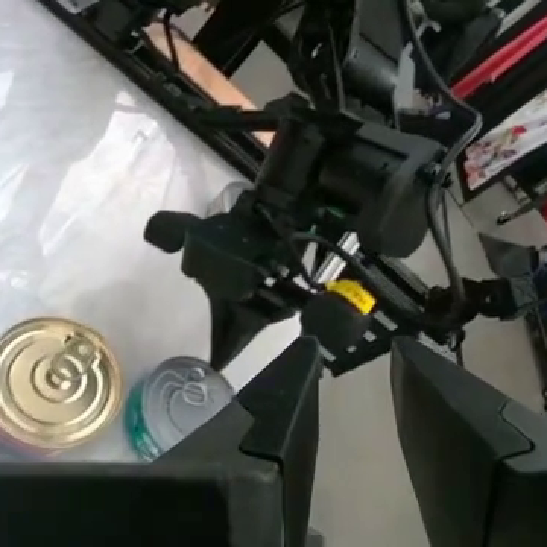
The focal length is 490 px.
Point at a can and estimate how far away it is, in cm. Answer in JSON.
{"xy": [44, 397], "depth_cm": 29.6}
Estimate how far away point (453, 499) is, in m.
0.071
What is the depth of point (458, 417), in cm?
6.9
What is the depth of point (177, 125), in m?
0.599
